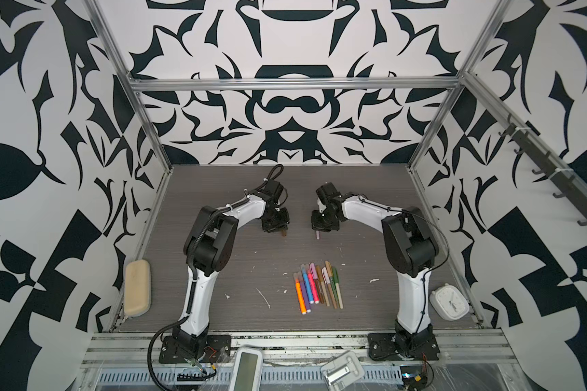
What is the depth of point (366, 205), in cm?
67.6
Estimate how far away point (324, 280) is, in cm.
87.9
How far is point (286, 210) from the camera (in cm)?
93.0
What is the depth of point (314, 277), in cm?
88.5
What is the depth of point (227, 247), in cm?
58.4
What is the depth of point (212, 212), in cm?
61.0
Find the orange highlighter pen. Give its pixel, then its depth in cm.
(300, 296), 83.9 cm
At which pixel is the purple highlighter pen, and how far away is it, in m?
(305, 296), 0.840 m
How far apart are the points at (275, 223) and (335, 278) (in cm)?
27.4
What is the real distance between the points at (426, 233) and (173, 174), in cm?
105.4
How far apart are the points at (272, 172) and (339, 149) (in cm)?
47.1
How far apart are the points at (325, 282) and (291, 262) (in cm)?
13.5
